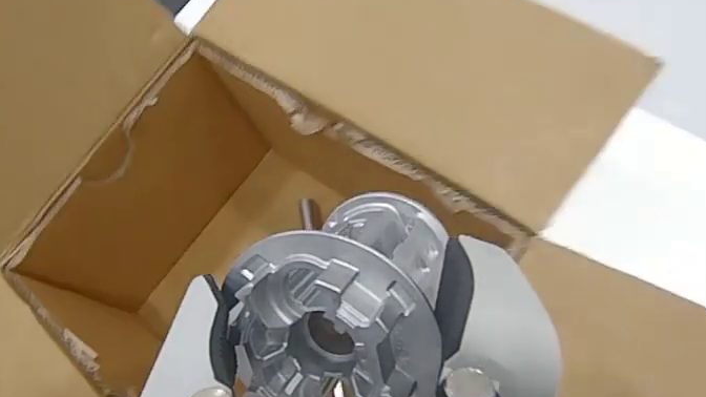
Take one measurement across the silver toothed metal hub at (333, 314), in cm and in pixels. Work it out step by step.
Actual span ≈ 4.2 cm
Opposite edges: (233, 311), (434, 319)
Span in the image = sqrt((434 - 233)^2 + (319 - 311)^2) = 201 px
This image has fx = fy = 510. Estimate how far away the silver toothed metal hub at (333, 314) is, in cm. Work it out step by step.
Distance from the camera = focal length * actual span / span in the image = 510 * 4.2 / 201 = 10.7 cm
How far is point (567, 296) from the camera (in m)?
0.247
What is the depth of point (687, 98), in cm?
105.6
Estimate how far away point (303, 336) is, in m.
0.111
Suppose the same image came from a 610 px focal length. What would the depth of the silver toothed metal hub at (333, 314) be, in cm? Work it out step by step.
Distance from the camera = focal length * actual span / span in the image = 610 * 4.2 / 201 = 12.7 cm
